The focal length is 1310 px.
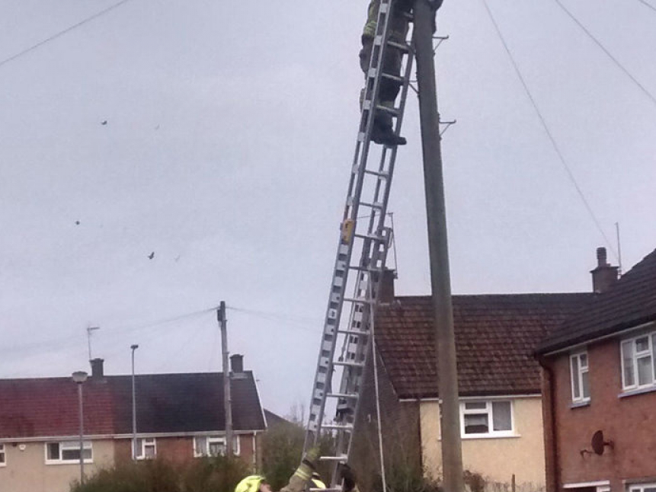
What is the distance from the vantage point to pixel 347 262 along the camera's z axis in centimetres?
1248

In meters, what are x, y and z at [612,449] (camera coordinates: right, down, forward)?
(5.21, 3.74, 24.01)

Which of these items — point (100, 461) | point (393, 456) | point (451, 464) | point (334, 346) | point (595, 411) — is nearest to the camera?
point (451, 464)

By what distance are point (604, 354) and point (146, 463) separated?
12401mm

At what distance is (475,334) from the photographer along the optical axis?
118ft

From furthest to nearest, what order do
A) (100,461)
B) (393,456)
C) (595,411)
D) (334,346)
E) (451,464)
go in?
(100,461) → (393,456) → (595,411) → (334,346) → (451,464)

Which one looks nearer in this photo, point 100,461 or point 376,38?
point 376,38

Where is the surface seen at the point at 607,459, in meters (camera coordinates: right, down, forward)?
(5.18, 3.96, 24.26)

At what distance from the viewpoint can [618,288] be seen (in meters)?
25.9

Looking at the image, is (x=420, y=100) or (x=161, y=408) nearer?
(x=420, y=100)

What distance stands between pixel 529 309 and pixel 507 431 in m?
5.15

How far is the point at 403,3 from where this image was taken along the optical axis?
1179 cm

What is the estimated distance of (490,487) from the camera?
1286 inches

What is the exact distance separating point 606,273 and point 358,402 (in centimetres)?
2149

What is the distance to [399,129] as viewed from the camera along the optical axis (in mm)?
12250

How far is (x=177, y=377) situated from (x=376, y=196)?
50.6 m

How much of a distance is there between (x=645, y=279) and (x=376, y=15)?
14.0 metres

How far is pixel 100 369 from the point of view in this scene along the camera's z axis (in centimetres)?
6127

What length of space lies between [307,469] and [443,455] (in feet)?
4.55

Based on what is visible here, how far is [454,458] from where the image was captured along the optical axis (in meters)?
10.5

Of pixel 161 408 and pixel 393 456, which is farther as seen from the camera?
pixel 161 408

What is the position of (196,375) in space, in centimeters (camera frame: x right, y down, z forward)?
(-627, 614, 6242)

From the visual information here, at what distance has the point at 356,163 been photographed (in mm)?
12309
